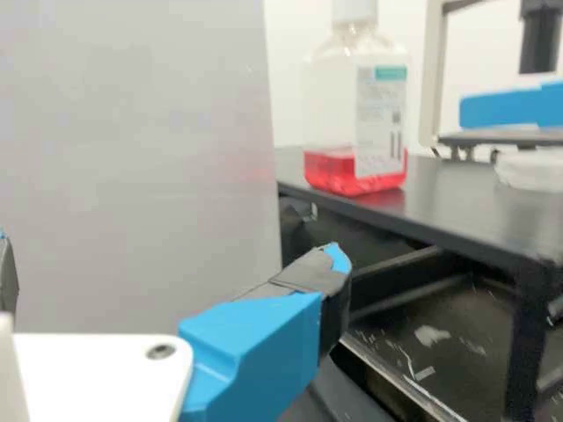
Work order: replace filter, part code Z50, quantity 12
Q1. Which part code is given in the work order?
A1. The part code is Z50.

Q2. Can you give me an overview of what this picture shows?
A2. A clear, labelled bottle holding a little red liquid stands on a dark table, with a whitish dish-like object at the right. A plain grey panel fills much of the left side, and blue, black and white gripper parts show in the foreground. The wall behind is pale.

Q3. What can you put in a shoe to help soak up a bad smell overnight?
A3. Baking soda

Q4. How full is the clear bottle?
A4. It is mostly empty, with only some red liquid left at the bottom.

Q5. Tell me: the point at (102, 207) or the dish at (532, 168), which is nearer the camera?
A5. It's the point at (102, 207).

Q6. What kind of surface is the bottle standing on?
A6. It is standing on a flat, dark tabletop.

